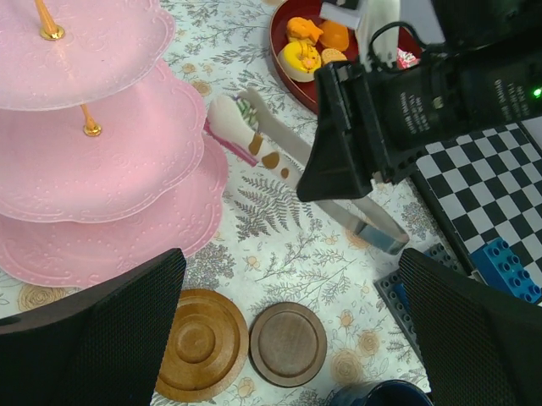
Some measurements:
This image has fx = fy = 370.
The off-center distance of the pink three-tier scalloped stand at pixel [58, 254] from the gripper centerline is 9 inches left.
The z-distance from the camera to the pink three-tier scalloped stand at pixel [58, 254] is 14 inches.
